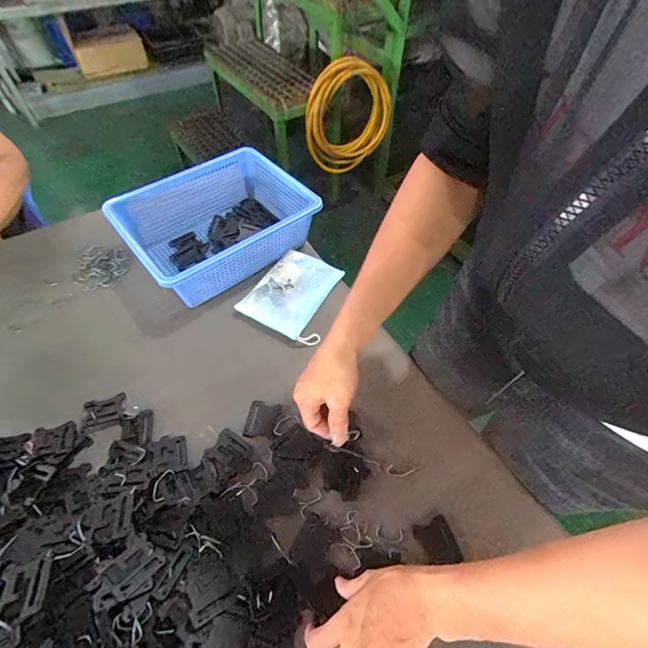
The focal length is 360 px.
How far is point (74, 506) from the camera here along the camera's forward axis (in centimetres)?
41.3

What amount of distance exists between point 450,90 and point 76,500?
1.925m

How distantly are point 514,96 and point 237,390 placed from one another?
0.463m

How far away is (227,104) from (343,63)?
828 mm

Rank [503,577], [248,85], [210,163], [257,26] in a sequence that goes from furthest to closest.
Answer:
1. [248,85]
2. [257,26]
3. [210,163]
4. [503,577]

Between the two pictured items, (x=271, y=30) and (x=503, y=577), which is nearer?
(x=503, y=577)

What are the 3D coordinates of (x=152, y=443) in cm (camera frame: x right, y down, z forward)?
(-22.4, 15.6, 46.8)

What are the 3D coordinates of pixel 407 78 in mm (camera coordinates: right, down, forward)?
(346, -1019, 1491)

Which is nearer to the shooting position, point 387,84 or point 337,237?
point 387,84

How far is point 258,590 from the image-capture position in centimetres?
37.5

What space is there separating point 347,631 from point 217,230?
65.5cm

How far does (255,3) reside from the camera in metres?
1.813

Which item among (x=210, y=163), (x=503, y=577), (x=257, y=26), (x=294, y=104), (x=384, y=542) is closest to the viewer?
(x=503, y=577)

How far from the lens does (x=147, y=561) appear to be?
377 mm

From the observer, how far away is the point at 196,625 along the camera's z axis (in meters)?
0.348

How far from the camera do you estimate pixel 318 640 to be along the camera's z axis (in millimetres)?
320

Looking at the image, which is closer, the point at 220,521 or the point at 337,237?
the point at 220,521

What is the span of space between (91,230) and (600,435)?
926 mm

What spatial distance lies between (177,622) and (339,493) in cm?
20.5

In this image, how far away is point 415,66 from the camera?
148.3cm

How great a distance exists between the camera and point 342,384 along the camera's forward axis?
0.339 m

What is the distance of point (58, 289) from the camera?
25.06 inches

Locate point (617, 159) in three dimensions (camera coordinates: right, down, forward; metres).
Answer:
(0.121, -0.068, 0.148)
